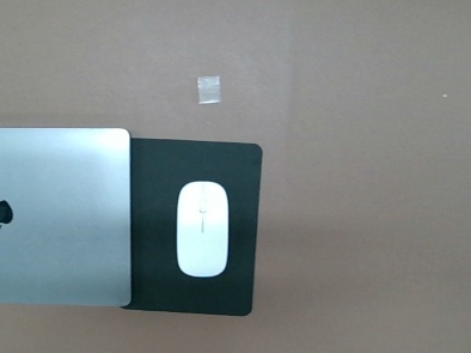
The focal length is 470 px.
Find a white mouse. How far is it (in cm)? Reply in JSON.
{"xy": [203, 201], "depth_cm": 53.9}
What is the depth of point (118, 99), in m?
0.533
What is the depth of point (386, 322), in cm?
55.2
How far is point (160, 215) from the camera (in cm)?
54.6
